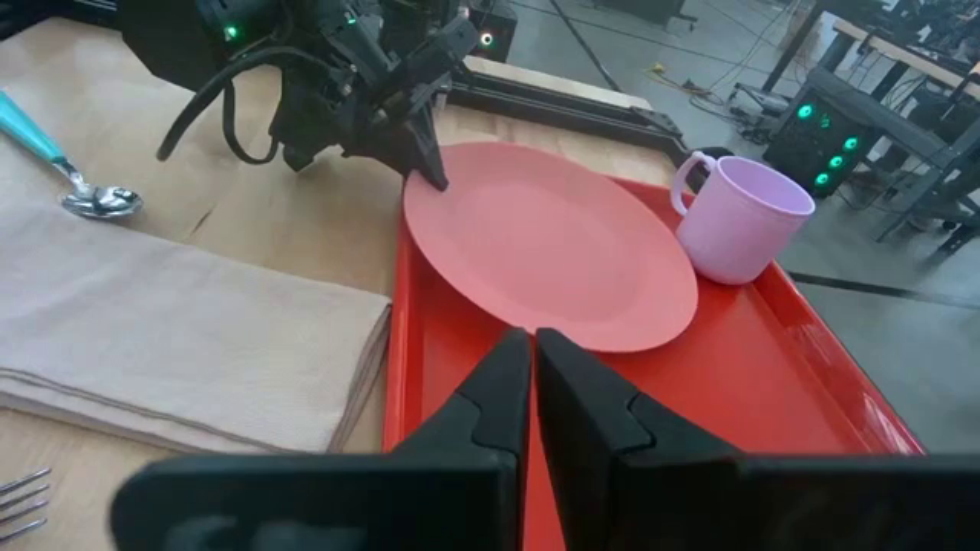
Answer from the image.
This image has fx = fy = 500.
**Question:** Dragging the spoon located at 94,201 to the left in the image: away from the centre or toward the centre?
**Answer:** Away from the centre

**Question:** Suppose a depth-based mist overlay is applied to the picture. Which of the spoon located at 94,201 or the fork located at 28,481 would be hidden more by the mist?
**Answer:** The spoon

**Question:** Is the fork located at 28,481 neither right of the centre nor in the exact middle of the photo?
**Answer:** Yes

